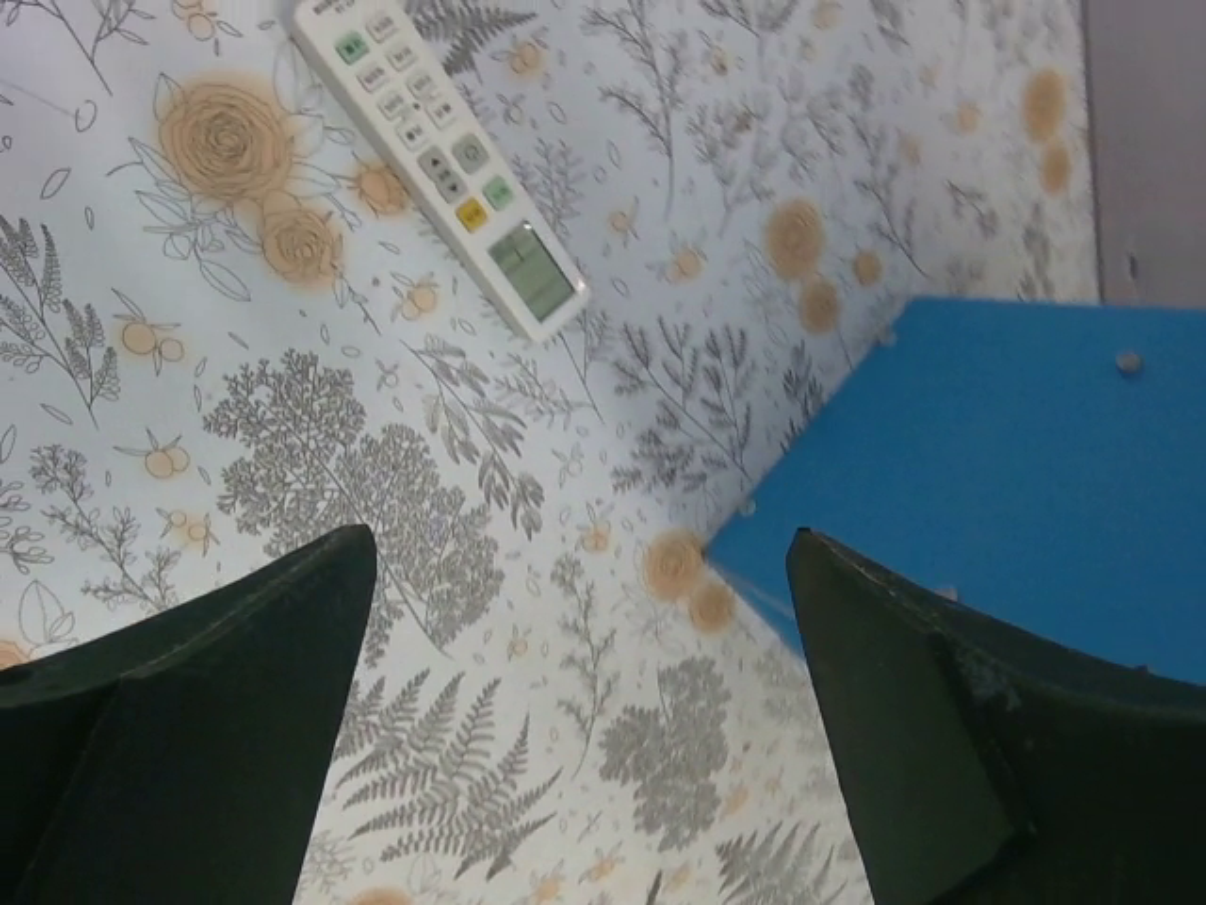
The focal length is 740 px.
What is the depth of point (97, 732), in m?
0.066
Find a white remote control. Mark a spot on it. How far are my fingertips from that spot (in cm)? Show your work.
Where the fingertips would meet: pixel (581, 548), depth ≈ 14.9 cm
White remote control: pixel (366, 48), depth ≈ 26.0 cm
Ahead = object depth − fingertip depth = 26.0 − 14.9 = 11.1 cm
Right of the fingertips ≈ -7.7 cm
Down from the fingertips ≈ -16.4 cm
Straight-line distance = √(ahead² + right² + down²) = √(11.1² + (-7.7)² + (-16.4)²) = 21.2 cm
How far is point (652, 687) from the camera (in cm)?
41.2
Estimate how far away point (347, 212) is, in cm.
28.9
